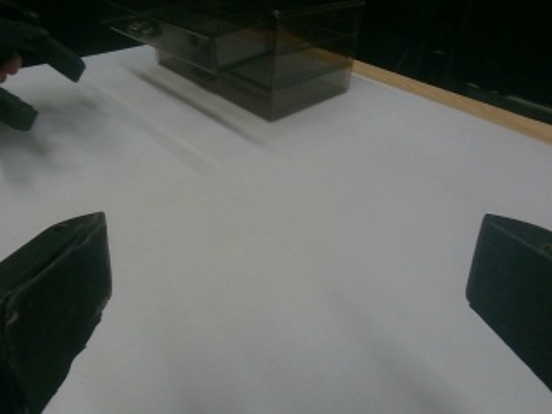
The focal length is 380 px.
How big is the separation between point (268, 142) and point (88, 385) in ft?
0.83

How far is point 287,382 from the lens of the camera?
18.4cm

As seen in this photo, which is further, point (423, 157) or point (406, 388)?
point (423, 157)

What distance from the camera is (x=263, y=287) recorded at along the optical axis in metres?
0.23

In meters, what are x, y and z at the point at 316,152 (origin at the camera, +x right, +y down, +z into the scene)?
(0.037, -0.050, 0.352)

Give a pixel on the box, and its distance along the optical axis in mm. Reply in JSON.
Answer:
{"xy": [263, 52], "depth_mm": 359}

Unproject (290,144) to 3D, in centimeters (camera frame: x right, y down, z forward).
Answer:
(1.4, -6.0, 36.1)

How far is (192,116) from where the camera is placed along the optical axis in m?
0.40

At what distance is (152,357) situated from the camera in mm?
188

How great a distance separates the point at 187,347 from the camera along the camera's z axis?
194mm

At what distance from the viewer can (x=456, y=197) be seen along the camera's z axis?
1.015ft

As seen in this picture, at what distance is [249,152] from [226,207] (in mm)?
82

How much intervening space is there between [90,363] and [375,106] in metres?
0.38

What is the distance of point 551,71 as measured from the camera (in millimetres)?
1439

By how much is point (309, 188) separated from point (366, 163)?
69 millimetres

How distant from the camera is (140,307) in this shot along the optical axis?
210 millimetres

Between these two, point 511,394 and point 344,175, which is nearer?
point 511,394

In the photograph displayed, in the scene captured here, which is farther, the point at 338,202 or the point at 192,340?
the point at 338,202
